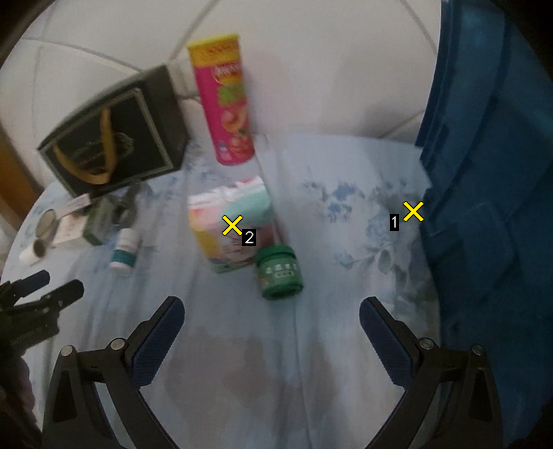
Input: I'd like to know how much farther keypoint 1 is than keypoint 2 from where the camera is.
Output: 3.1 inches farther.
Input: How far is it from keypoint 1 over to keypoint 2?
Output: They're about 9.8 inches apart.
